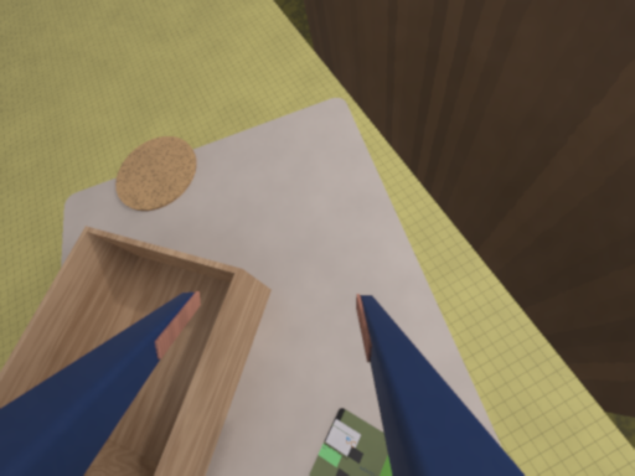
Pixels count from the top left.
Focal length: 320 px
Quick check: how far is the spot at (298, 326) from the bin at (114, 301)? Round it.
19 cm
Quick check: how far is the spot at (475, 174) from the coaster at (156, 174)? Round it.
78 cm
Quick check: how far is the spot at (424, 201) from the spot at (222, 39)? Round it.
37 cm
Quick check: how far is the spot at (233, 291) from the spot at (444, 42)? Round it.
75 cm
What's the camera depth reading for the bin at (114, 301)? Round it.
32 cm
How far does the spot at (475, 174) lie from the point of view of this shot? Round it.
85 cm
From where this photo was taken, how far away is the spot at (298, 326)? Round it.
28 cm
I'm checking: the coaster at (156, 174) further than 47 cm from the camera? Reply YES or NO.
NO
